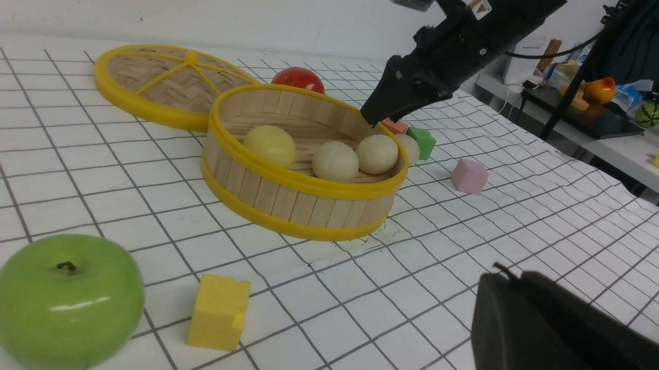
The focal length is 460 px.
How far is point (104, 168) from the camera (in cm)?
43.8
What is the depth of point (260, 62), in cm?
81.8
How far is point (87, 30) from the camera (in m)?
0.675
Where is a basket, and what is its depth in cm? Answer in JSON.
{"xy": [289, 180], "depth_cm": 41.5}
